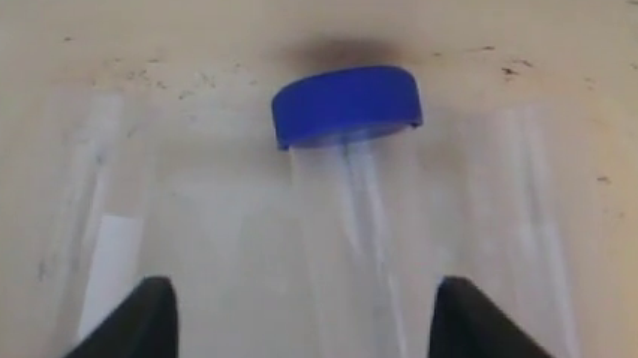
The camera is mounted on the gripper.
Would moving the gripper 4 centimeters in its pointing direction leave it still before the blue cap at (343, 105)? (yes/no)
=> yes
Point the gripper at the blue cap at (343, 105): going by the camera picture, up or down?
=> Go up to aim at the blue cap at (343, 105).
